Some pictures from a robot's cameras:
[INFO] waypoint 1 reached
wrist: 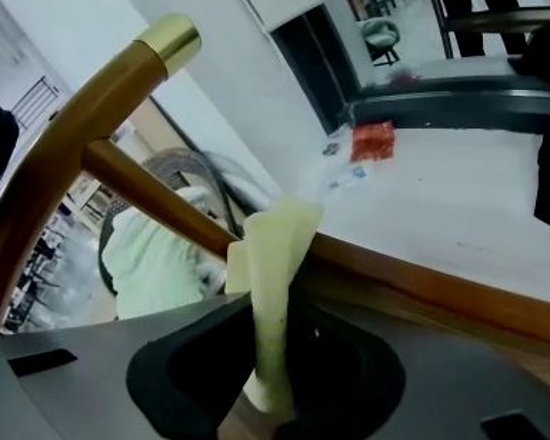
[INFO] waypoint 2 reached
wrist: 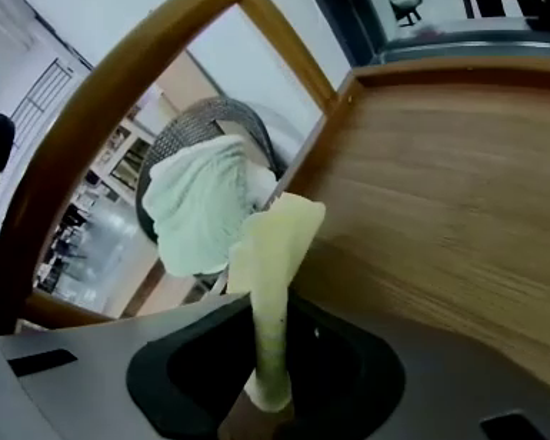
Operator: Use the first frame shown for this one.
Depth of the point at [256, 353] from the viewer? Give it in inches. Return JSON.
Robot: {"estimate_in": 3.8}
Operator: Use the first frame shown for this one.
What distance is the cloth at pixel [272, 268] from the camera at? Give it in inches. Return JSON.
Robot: {"estimate_in": 3.7}
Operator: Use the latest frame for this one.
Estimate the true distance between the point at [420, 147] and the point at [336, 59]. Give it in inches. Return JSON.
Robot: {"estimate_in": 23.2}
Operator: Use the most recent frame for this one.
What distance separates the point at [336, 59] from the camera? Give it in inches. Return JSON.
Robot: {"estimate_in": 20.0}
